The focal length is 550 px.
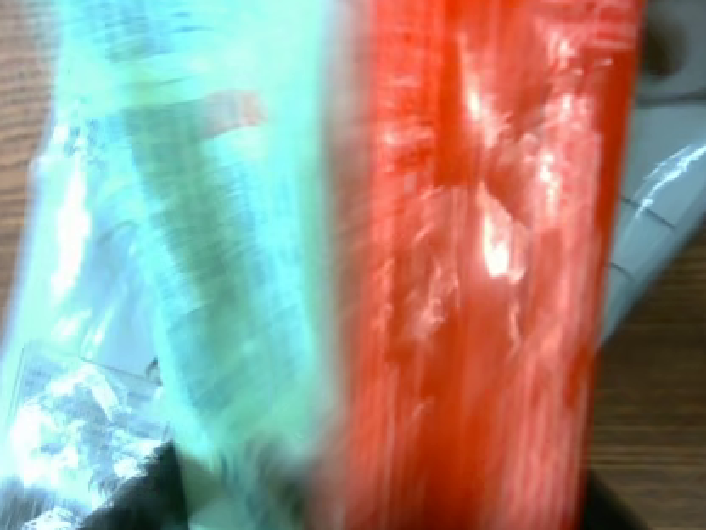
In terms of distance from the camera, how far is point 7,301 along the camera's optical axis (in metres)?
0.15

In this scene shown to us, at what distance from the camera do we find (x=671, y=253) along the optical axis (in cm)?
11.1

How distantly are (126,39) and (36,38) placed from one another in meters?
0.04

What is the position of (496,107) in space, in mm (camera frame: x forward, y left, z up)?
(64, -17, 18)

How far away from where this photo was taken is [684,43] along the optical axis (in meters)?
0.10

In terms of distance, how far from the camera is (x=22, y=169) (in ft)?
0.48

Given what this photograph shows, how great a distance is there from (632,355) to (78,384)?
0.453ft

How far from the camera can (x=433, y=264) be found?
62 millimetres

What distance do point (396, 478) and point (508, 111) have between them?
0.04 m

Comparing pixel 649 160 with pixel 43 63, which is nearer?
pixel 649 160

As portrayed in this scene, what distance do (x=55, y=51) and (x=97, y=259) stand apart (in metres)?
0.05

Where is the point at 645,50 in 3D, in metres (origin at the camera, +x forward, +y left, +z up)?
(0.105, -0.058, 0.042)

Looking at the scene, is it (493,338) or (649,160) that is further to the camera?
(649,160)

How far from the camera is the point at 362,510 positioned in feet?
0.20

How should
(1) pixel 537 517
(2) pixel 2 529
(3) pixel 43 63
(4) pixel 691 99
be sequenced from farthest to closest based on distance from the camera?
(2) pixel 2 529
(3) pixel 43 63
(4) pixel 691 99
(1) pixel 537 517

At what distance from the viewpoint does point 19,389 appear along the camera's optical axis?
0.513 ft

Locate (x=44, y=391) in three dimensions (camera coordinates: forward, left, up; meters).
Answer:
(0.153, 0.084, -0.034)

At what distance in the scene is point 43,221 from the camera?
14.5cm

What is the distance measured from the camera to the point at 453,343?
6.0 cm

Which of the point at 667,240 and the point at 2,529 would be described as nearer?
the point at 667,240

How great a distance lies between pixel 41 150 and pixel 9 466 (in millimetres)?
91

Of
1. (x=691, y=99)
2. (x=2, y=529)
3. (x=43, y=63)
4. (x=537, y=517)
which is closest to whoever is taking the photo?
(x=537, y=517)

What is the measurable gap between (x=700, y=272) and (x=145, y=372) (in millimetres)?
132
